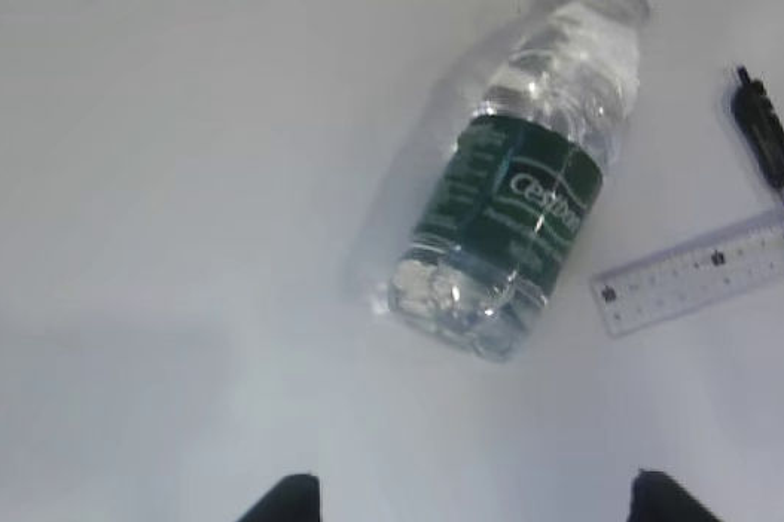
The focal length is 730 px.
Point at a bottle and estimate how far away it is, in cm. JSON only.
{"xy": [472, 283], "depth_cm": 26.6}
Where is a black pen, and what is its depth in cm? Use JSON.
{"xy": [753, 112], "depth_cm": 33.1}
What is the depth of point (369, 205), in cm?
32.3
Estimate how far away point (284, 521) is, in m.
0.099
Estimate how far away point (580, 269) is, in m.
0.326
